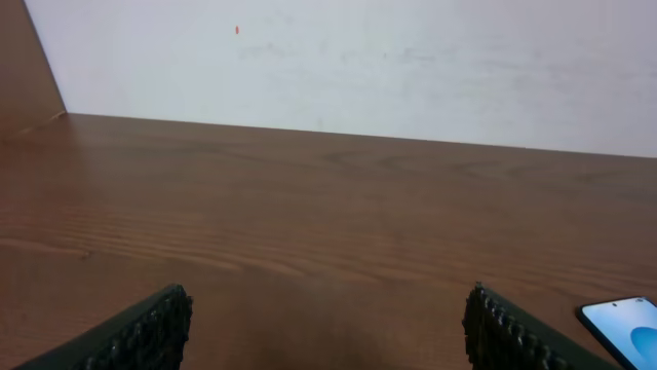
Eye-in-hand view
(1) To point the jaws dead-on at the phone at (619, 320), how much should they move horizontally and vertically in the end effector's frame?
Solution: Right by 0.246 m / down by 0.154 m
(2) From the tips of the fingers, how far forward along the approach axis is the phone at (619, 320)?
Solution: Roughly 0.132 m
